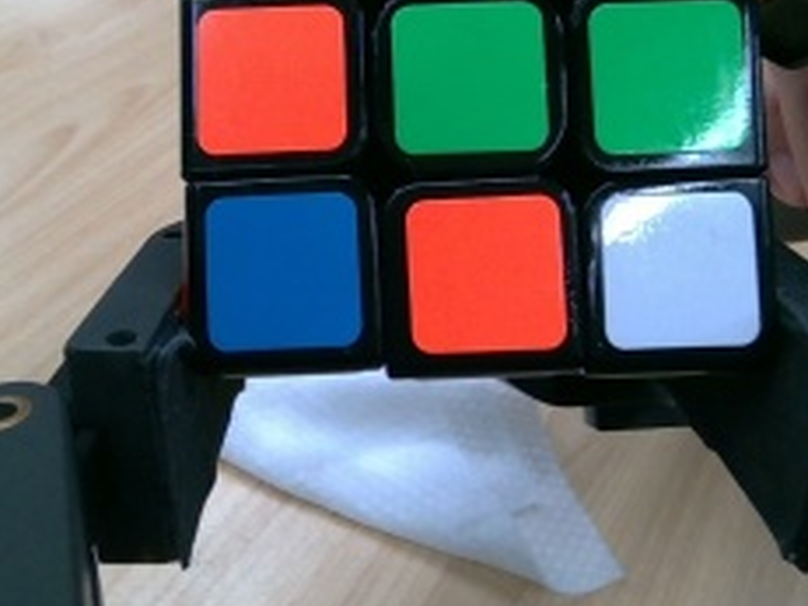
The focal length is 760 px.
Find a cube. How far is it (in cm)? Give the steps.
Pixel: (473, 99)
Edges: (185, 108), (758, 99)
Apparent size = sqrt((758 - 185)^2 + (108 - 99)^2) = 573 px
Physical size: about 5.6 cm
Depth = focal length * physical size / apparent size = 760 * 5.6 / 573 = 7.4 cm
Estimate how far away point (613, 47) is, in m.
0.074
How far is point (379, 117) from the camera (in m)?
0.075
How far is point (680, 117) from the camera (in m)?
0.074
